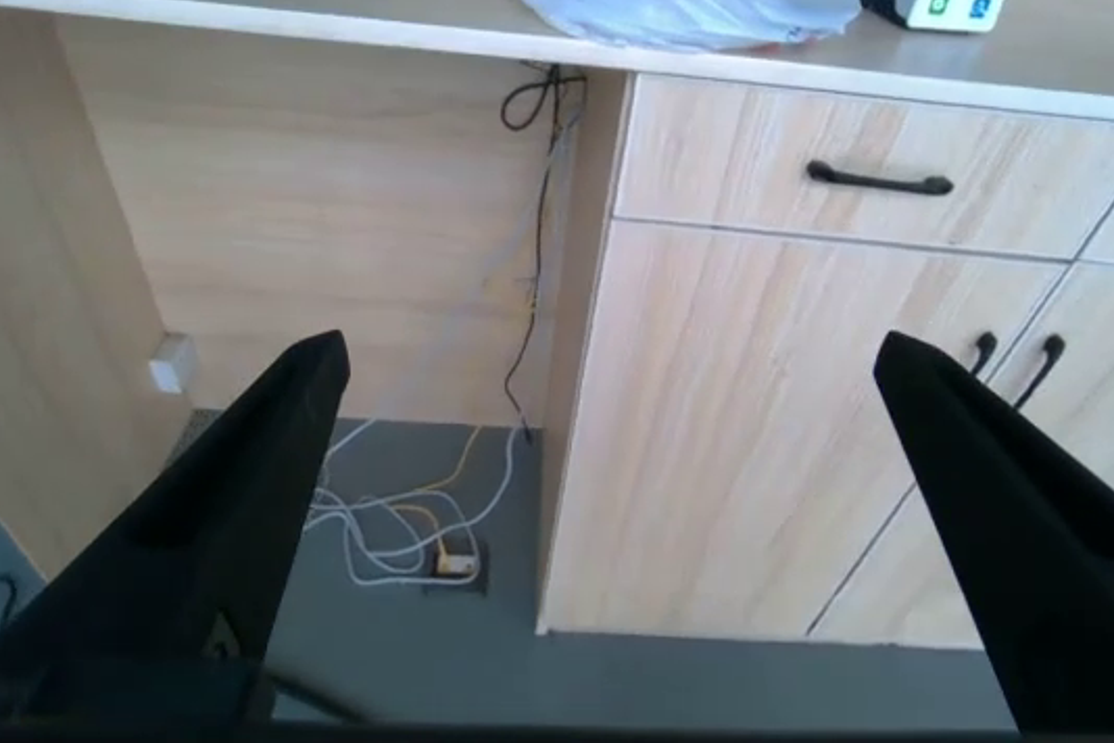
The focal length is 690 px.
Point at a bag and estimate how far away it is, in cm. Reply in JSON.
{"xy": [681, 21], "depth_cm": 46.7}
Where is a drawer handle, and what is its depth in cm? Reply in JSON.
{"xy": [935, 186], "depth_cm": 56.8}
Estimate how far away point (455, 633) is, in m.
1.099
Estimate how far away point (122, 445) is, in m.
1.116
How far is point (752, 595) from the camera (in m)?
1.039
